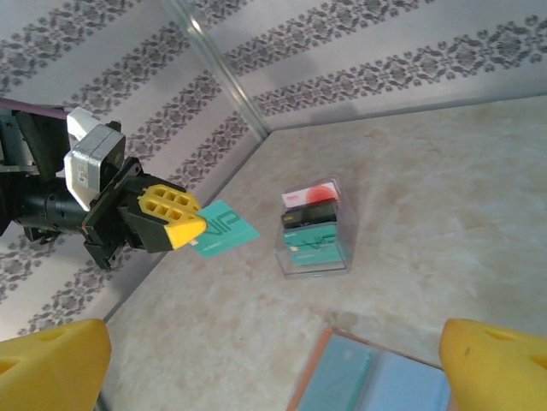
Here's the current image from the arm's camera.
If the gripper stays where it is, which is farther from its fingertips, the box at <314, 229> or the card?
the box
in this photo, which way does the card have to slide to end up at the holder at <375, 381>: right or left?
right
Toward the card in the image: is the holder at <375, 381> moved up or down?
up
